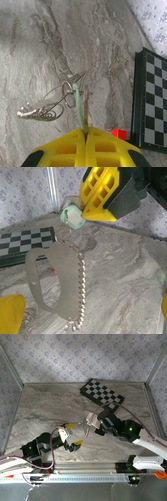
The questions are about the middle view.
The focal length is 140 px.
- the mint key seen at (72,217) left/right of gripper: Left.
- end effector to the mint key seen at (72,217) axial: 76mm.
